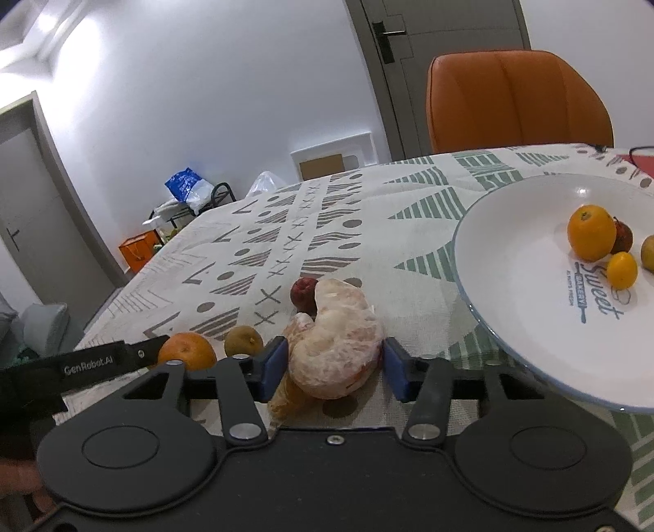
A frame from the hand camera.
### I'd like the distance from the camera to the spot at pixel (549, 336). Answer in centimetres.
Roughly 13 centimetres from the viewpoint.

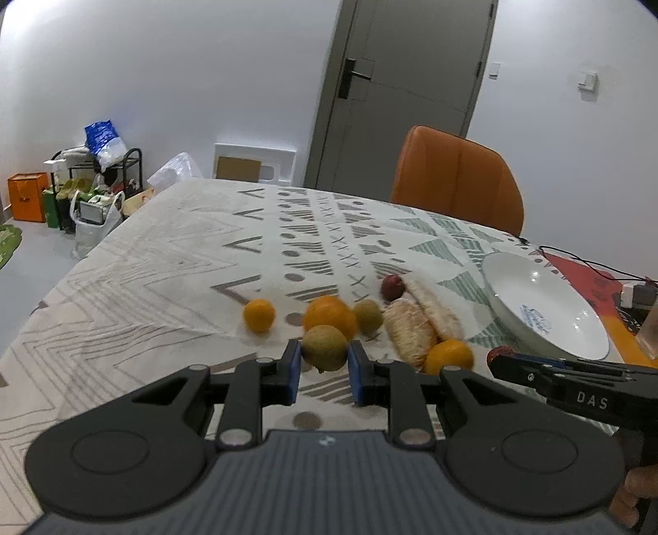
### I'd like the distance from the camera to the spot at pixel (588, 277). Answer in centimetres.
Roughly 55 centimetres from the viewpoint.

